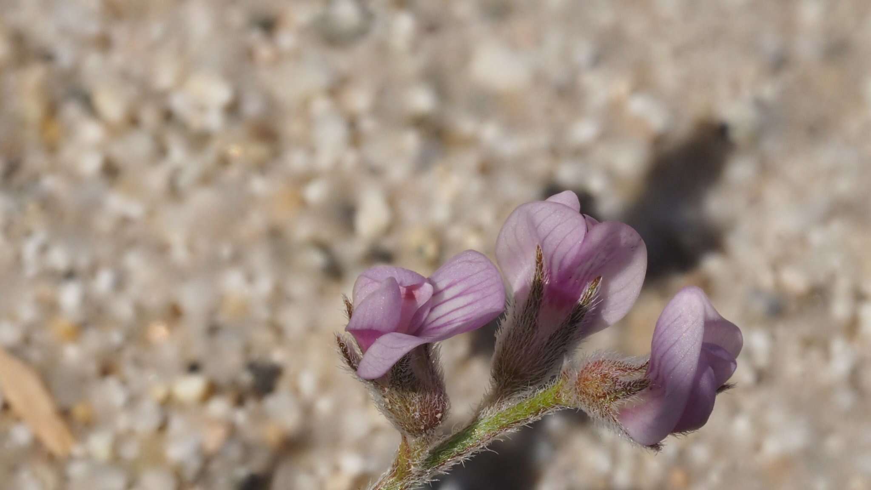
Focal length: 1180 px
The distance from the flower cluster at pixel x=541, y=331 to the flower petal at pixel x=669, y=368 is 0.7 cm.
